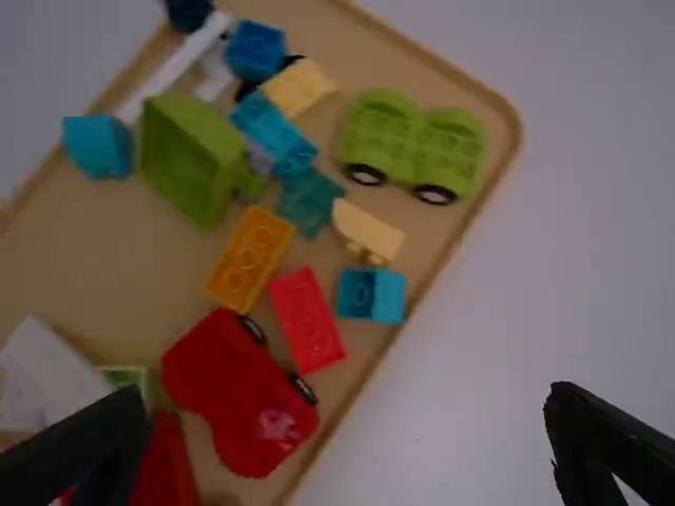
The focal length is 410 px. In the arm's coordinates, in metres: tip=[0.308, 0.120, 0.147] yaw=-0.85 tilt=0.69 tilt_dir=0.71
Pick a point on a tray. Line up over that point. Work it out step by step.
Tray: pixel (62, 254)
Spot straight below the gripper: (345, 372)
Offset right in the image ≈ -0.194 m
Offset up in the image ≈ 0.078 m
Image right, in the arm's axes = (cos(yaw), sin(yaw)) = (cos(-0.85), sin(-0.85)) = (0.660, -0.751)
Image up, in the arm's axes = (-sin(yaw), cos(yaw)) = (0.751, 0.660)
Move = offset right · image right + offset up · image up = -0.194 · (0.660, -0.751) + 0.078 · (0.751, 0.660) = (-0.069, 0.197) m
Target = tip + move = (0.308, 0.120) + (-0.069, 0.197) = (0.239, 0.317) m
Distance to move = √((-0.069)² + 0.197²) = 0.209 m
Lined up before the move (within 0.02 m)? 0.209 ≥ 0.02, so no
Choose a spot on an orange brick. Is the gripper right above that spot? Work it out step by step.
Orange brick: pixel (250, 258)
Spot straight below the gripper: (345, 372)
Offset right in the image ≈ -0.060 m
Offset up in the image ≈ 0.070 m
Image right, in the arm's axes = (cos(yaw), sin(yaw)) = (cos(-0.85), sin(-0.85)) = (0.660, -0.751)
Image up, in the arm's axes = (-sin(yaw), cos(yaw)) = (0.751, 0.660)
Move = offset right · image right + offset up · image up = -0.060 · (0.660, -0.751) + 0.070 · (0.751, 0.660) = (0.013, 0.091) m
Target = tip + move = (0.308, 0.120) + (0.013, 0.091) = (0.321, 0.211) m
Distance to move = √(0.013² + 0.091²) = 0.092 m
Lined up (within 0.02 m)? 0.092 ≥ 0.02, so no
